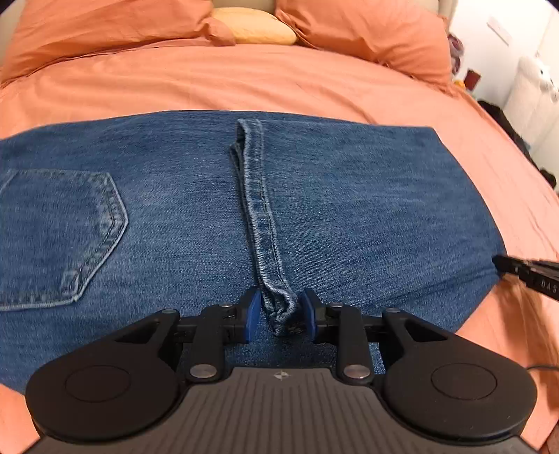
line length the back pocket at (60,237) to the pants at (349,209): 8.4 inches
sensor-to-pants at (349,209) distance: 7.7 inches
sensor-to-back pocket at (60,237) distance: 5.0 inches
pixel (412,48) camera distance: 22.4 inches
